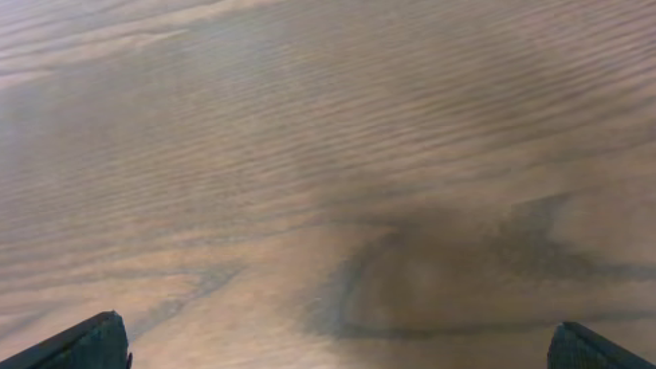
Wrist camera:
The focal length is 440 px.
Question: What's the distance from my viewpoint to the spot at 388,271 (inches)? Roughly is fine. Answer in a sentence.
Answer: It's 8 inches away.

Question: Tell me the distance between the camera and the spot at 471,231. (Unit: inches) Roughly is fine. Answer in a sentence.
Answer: It's about 8 inches away.

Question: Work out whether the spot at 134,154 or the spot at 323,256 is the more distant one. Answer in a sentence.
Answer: The spot at 134,154 sits farther back.

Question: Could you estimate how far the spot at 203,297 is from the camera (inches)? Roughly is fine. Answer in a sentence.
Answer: That's 9 inches.

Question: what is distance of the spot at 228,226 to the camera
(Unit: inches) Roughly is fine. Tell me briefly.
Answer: About 9 inches.

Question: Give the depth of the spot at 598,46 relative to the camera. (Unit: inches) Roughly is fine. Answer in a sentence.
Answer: The depth is 9 inches.

